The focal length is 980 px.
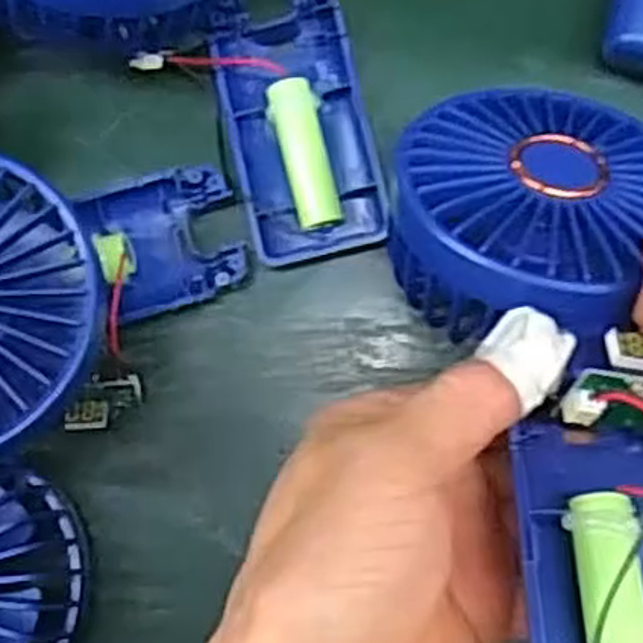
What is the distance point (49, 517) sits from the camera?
302 mm

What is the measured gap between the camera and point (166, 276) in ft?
1.06

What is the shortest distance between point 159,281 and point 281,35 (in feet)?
0.30

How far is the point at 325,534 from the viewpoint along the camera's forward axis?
0.20 metres

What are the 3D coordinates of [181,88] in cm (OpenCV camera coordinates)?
(-4.8, -7.9, 33.1)

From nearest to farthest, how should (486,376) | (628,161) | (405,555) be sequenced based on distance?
1. (405,555)
2. (486,376)
3. (628,161)

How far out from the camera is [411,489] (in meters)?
0.20

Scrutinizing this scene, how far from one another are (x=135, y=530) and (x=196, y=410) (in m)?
0.04

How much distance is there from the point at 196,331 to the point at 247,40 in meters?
0.10

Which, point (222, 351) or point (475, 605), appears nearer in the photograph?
point (475, 605)

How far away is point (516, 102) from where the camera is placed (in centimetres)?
28.6

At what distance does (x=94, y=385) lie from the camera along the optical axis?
30.4cm

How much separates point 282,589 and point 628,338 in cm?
9.7

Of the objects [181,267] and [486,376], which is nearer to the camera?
[486,376]

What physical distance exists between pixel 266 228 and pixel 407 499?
0.458 feet

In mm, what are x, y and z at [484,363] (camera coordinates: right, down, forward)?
(37, 9, 222)

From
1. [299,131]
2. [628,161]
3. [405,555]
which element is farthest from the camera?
[299,131]

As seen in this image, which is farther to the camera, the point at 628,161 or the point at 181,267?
the point at 181,267

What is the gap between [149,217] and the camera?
0.33 m

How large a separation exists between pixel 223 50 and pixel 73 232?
95mm

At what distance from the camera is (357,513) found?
7.73 inches

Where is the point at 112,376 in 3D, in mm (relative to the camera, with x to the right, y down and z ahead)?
(-66, 17, 310)

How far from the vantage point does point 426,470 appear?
20.6cm
